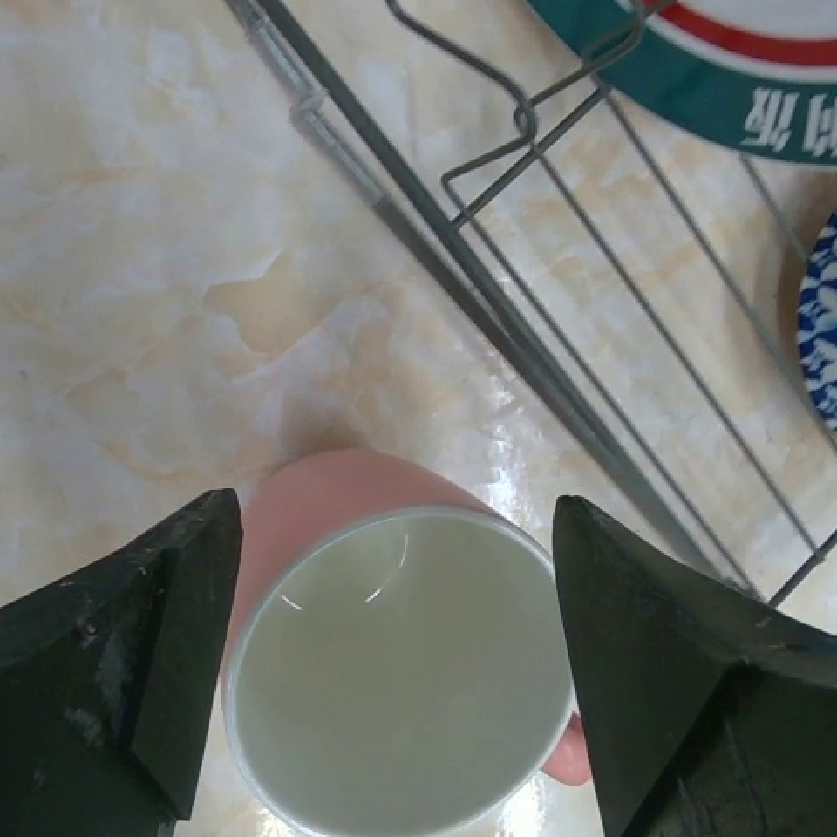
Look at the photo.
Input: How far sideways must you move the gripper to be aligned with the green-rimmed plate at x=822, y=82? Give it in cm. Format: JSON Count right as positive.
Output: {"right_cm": 11.7}
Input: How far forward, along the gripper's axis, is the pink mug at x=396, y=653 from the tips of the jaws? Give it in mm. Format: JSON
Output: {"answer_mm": 11}
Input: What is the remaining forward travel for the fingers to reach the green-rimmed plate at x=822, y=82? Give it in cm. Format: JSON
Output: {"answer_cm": 12.0}
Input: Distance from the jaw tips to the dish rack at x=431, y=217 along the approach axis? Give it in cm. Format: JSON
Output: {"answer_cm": 13.2}
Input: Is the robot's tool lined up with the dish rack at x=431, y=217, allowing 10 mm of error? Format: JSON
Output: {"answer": false}
